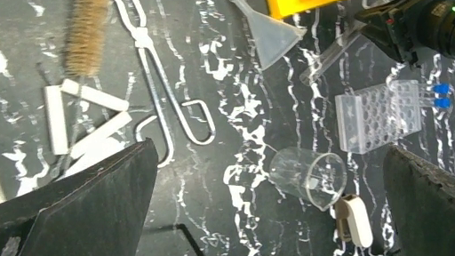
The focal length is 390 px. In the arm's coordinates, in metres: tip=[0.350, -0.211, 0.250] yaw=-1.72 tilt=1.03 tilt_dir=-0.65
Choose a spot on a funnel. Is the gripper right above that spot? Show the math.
Funnel: at (275, 36)
Spot straight below the gripper: (102, 117)
Offset right in the picture ~ 0.186 m
Offset up in the picture ~ 0.086 m
Picture right, in the arm's axes = (cos(yaw), sin(yaw)) = (cos(-1.72), sin(-1.72)) = (-0.149, -0.989)
Picture up, in the arm's axes = (-sin(yaw), cos(yaw)) = (0.989, -0.149)
Move = offset right * picture right + offset up * picture up = 0.186 * (-0.149, -0.989) + 0.086 * (0.989, -0.149) = (0.057, -0.197) m
Goal = tip + move = (0.350, -0.211) + (0.057, -0.197) = (0.407, -0.408) m
Length of the move = sqrt(0.057**2 + (-0.197)**2) = 0.205 m
Lined up (within 0.02 m)? 0.205 >= 0.02, so no
